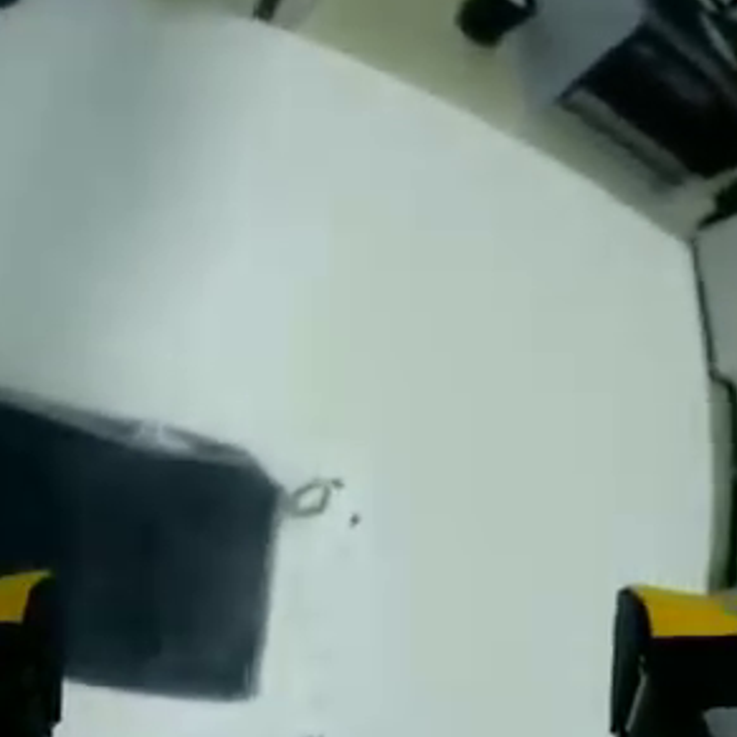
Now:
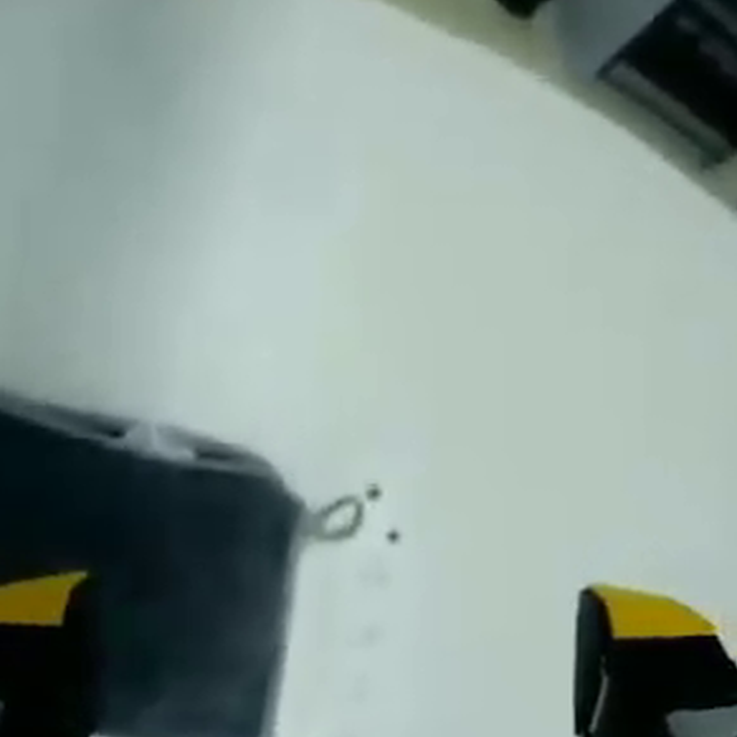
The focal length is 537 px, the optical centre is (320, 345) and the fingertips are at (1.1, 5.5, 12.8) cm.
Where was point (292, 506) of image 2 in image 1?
[274, 491]
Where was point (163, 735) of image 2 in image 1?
[161, 685]
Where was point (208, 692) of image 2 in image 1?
[200, 648]
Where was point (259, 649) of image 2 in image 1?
[245, 613]
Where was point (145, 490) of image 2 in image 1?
[148, 477]
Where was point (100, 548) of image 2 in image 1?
[106, 528]
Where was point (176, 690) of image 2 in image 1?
[172, 645]
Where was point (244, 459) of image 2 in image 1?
[234, 453]
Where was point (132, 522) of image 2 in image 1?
[136, 505]
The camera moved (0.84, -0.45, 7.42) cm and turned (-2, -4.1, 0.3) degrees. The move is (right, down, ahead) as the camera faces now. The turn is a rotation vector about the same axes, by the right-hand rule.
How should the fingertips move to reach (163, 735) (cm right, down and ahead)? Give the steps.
In image 1: (161, 685)
Lens distortion: too large to triangulate
Estimated depth ≈ 25.1 cm
Right of the camera ≈ -9.5 cm
Down from the camera ≈ 23.6 cm
From the fingertips = (right, down, depth) − fingertips = (-9.5, 23.6, 25.1) − (1.1, 5.5, 12.8) = (-10.6, 18.1, 12.3) cm
Between the fingers? no
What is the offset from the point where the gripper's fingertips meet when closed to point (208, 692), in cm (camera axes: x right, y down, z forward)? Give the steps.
In image 1: (200, 648)
Lens distortion: too large to triangulate
Estimated depth ≈ 26.7 cm
Right of the camera ≈ -6.7 cm
Down from the camera ≈ 20.7 cm
From the fingertips = (right, down, depth) − fingertips = (-6.7, 20.7, 26.7) − (1.1, 5.5, 12.8) = (-7.8, 15.2, 13.9) cm
Between the fingers? no
